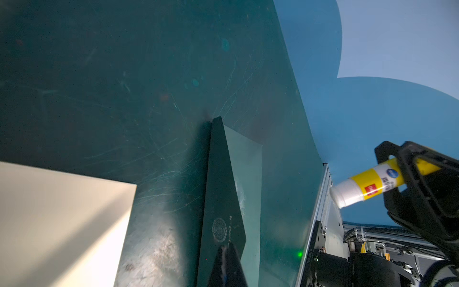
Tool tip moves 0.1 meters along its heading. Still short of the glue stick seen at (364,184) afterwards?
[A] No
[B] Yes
A

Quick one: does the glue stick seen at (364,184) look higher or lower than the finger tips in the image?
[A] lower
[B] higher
B

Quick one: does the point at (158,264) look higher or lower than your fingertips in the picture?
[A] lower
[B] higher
A

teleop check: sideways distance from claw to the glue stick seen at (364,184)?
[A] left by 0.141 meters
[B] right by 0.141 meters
B

